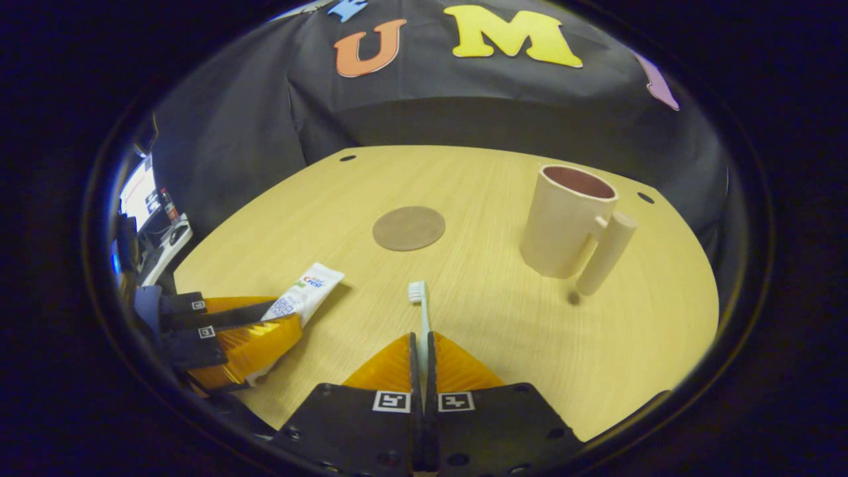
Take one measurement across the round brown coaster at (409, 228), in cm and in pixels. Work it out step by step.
Physical size ~ 9.1 cm
Edges: (374, 237), (444, 220)
Apparent size = sqrt((444 - 374)**2 + (237 - 220)**2) = 72 px
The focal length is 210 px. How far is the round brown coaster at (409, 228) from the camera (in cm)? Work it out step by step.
Distance = focal length * physical size / apparent size = 210 * 9.1 / 72 = 26.5 cm
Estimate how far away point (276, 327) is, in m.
0.113
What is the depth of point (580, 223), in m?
0.129
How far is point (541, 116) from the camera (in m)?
0.397
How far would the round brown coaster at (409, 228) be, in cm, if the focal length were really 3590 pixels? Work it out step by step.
Distance = focal length * physical size / apparent size = 3590 * 9.1 / 72 = 453.7 cm
